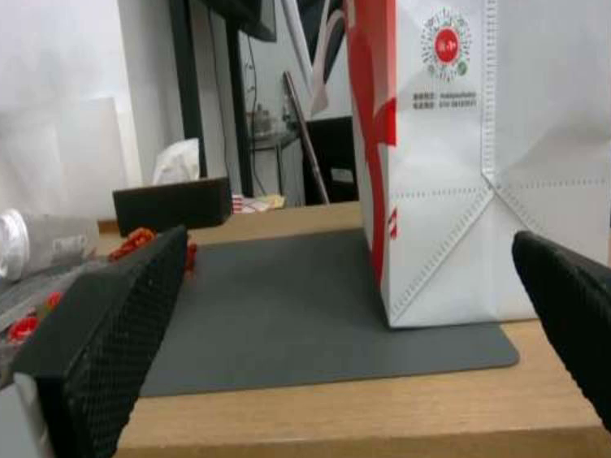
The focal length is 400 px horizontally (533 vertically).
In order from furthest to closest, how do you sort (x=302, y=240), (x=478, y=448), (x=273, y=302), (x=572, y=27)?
(x=302, y=240), (x=273, y=302), (x=572, y=27), (x=478, y=448)

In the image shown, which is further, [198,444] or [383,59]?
[383,59]

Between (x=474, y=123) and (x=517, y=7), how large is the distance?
0.076m

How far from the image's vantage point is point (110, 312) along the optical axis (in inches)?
3.22

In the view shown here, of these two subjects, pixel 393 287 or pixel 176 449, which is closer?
pixel 176 449

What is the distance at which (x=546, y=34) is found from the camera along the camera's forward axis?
1.019 ft

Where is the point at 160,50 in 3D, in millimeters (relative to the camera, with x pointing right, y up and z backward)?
(-387, 357, -1050)

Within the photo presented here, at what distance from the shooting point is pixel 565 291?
94 millimetres

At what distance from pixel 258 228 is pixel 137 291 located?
2.335 feet

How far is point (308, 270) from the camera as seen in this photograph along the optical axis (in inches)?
21.34

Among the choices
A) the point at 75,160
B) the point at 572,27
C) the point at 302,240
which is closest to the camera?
the point at 572,27

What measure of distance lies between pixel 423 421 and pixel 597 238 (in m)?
0.209

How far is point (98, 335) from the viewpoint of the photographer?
0.253 ft

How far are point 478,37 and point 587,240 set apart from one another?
16.3cm

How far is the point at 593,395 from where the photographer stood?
0.291 feet

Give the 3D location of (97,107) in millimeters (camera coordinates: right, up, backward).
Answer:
(-465, 205, -887)

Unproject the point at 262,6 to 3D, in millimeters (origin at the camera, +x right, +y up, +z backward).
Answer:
(-161, 628, -1474)

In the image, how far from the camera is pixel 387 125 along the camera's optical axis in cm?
33.4

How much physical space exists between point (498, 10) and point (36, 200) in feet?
3.553

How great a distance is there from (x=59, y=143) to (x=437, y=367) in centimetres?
94.3

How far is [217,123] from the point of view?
130.6 centimetres

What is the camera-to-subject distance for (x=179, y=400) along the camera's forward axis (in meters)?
0.318

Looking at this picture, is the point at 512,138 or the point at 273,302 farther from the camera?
the point at 273,302
